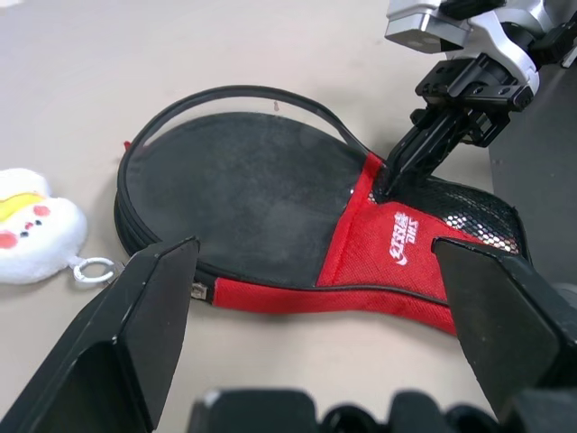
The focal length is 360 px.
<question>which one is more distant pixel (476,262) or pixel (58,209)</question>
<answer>Pixel (58,209)</answer>
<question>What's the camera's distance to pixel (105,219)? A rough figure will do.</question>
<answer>0.23m</answer>
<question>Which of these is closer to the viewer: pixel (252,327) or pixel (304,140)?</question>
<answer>Pixel (252,327)</answer>
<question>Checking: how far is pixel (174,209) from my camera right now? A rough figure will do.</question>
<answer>0.22m</answer>
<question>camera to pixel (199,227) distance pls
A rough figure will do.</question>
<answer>0.21m</answer>
